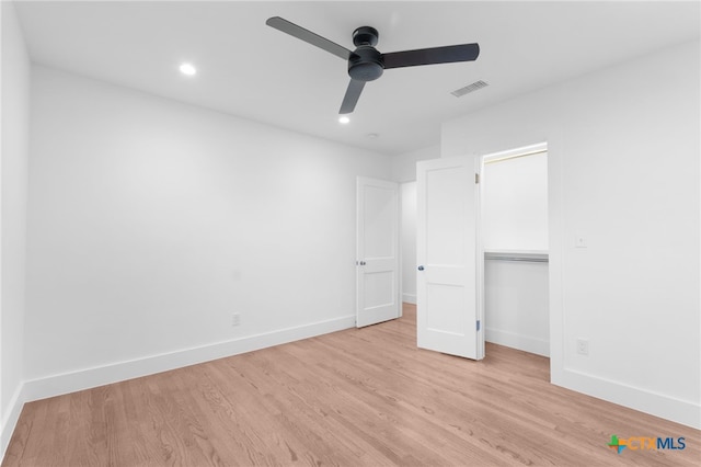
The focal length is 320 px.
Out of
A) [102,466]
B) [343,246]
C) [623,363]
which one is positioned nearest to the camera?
[102,466]

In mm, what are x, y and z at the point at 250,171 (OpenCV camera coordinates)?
(-1191, -735, 3812)

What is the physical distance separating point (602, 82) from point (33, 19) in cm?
421

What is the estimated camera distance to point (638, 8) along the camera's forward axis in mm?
1979

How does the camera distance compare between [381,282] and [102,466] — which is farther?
[381,282]

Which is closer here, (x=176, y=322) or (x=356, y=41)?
(x=356, y=41)

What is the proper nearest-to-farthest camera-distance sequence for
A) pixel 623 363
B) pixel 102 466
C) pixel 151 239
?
1. pixel 102 466
2. pixel 623 363
3. pixel 151 239

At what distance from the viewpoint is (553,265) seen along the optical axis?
291cm

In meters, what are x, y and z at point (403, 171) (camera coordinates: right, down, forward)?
(0.88, -1.03, 5.34)

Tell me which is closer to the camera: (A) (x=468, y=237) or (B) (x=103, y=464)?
(B) (x=103, y=464)

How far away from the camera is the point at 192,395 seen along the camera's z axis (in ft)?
8.70

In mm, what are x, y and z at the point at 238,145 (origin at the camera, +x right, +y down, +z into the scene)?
(-1301, -1022, 3719)

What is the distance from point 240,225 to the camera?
372 cm

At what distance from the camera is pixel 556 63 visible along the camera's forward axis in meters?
2.59

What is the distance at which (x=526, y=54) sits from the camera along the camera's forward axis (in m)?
2.47

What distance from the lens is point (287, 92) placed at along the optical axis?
3.12 meters

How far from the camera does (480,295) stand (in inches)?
136

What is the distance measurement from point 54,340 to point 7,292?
0.90m

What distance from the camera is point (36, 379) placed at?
2.56 meters

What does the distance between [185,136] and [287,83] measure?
1263 mm

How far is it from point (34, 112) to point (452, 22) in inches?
130

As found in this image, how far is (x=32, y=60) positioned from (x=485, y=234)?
15.8 feet

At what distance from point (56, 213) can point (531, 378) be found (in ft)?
14.4
